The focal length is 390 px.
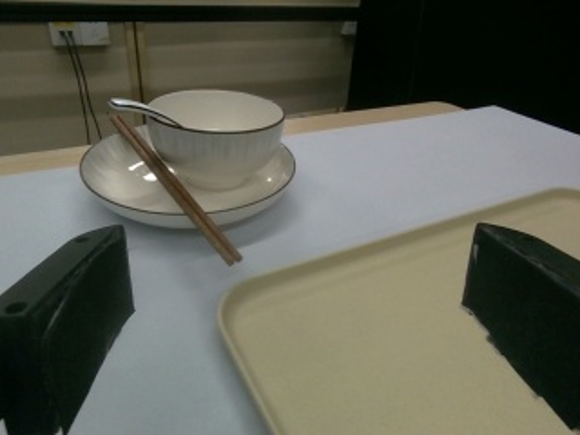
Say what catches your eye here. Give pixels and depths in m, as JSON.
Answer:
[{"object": "chopsticks", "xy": [174, 191], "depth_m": 0.277}, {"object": "bowl", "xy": [214, 136], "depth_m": 0.282}]

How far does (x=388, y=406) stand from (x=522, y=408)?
0.069 m

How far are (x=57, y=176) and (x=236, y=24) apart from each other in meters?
1.355

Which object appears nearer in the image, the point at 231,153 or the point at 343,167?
the point at 231,153

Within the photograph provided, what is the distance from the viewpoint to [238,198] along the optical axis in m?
0.334

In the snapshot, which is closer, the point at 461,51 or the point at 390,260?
the point at 390,260

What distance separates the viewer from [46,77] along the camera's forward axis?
3.859ft

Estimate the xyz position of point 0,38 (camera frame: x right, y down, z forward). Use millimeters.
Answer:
(-839, -519, 1071)

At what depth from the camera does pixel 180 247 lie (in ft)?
0.923

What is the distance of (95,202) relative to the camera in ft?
1.053

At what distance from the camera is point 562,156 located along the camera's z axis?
0.509 metres

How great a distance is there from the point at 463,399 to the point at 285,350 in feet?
0.300

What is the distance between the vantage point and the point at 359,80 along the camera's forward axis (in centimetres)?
146.1

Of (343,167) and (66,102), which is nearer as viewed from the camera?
(343,167)

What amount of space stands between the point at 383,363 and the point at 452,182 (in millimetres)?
259

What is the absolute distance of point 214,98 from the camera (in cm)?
37.4

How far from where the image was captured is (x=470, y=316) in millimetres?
253

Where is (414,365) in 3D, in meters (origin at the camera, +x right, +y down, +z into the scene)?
(0.066, 0.079, 0.216)
